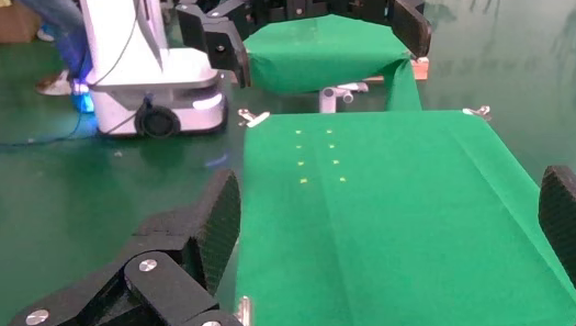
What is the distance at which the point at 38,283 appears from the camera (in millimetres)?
1551

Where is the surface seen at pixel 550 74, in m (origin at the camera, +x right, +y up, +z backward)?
(1.499, 0.511, -2.541)

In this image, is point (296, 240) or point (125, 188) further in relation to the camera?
point (125, 188)

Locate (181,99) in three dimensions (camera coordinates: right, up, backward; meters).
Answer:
(-0.441, 0.272, -2.116)

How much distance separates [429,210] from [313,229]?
21.4cm

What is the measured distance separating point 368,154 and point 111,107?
140.8 centimetres

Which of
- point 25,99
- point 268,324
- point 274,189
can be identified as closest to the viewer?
point 268,324

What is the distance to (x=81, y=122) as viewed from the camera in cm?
233.1

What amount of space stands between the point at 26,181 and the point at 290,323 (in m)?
1.657

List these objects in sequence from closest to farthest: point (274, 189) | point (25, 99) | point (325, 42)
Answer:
point (274, 189) < point (325, 42) < point (25, 99)

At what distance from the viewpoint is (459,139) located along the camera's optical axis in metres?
1.025

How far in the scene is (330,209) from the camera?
33.82 inches

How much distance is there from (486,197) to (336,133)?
0.365 meters

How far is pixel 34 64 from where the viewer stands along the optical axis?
2.954 m

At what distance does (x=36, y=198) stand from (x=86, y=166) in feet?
0.704

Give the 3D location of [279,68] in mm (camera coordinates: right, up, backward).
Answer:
(-23, 297, -1523)

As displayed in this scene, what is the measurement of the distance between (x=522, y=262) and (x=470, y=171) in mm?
252

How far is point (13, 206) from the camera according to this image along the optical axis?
73.44 inches

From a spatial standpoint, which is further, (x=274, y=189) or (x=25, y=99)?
(x=25, y=99)

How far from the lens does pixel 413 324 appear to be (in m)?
0.645

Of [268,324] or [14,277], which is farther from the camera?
[14,277]

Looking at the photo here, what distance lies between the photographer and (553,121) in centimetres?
215.0

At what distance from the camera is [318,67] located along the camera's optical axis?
4.996ft
